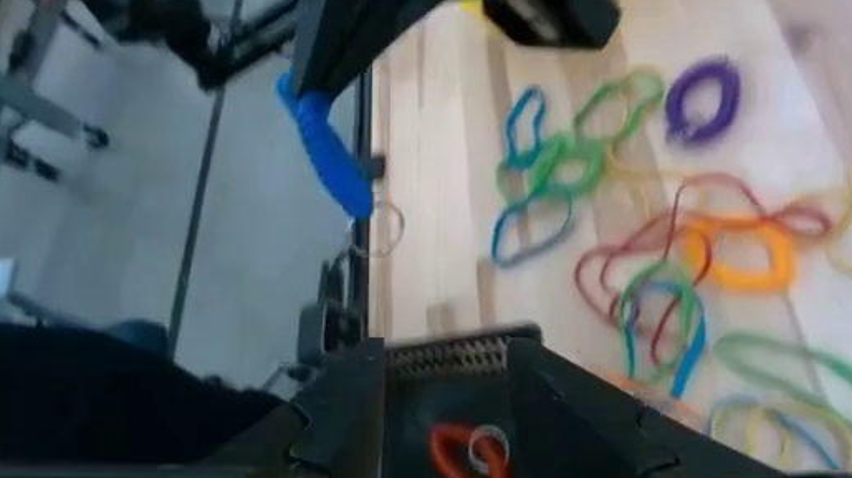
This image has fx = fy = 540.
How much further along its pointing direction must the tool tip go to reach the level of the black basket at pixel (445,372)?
22.0 centimeters.
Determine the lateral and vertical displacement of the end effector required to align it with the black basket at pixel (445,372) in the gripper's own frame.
Right by 2.3 centimeters, then down by 13.8 centimeters.
